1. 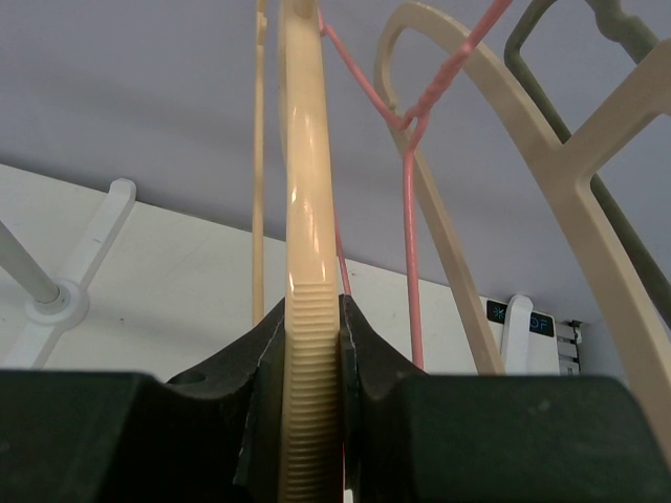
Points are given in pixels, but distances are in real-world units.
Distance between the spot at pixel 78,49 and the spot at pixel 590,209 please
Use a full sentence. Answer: The estimated distance from the spot at pixel 590,209 to the spot at pixel 78,49 is 47.4 centimeters.
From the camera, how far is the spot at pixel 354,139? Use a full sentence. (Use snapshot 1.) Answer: From the lens, the spot at pixel 354,139 is about 43.9 centimeters away.
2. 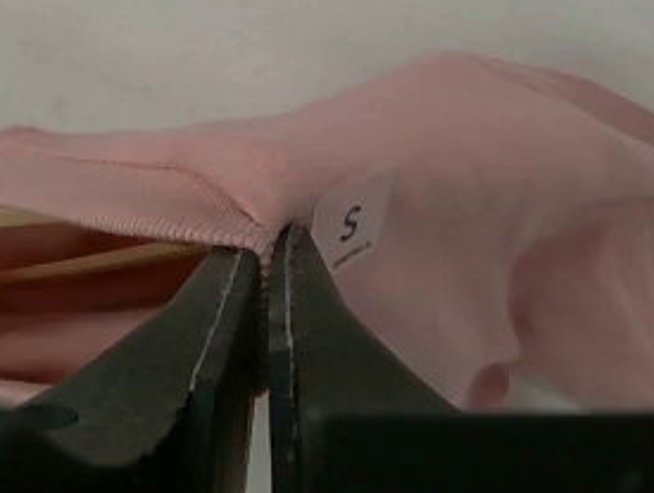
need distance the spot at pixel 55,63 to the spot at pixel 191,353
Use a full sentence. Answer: The real-world distance between the spot at pixel 55,63 and the spot at pixel 191,353 is approximately 47.2 centimeters.
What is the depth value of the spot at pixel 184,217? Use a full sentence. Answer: Relative to the camera, the spot at pixel 184,217 sits at a depth of 14.3 centimeters.
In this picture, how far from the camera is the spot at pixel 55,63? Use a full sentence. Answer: The spot at pixel 55,63 lies at roughly 52.6 centimeters from the camera.
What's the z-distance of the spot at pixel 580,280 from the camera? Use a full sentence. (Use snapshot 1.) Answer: Relative to the camera, the spot at pixel 580,280 sits at a depth of 57.1 centimeters.
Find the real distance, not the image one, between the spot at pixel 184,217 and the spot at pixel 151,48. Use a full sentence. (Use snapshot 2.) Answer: The vector from the spot at pixel 184,217 to the spot at pixel 151,48 has a length of 38.1 centimeters.
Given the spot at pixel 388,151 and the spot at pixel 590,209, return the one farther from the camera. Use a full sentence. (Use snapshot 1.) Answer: As for the spot at pixel 388,151 and the spot at pixel 590,209, the farther away is the spot at pixel 388,151.
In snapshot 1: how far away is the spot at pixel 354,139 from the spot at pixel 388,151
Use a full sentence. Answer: The actual distance between the spot at pixel 388,151 and the spot at pixel 354,139 is close to 4.0 centimeters.
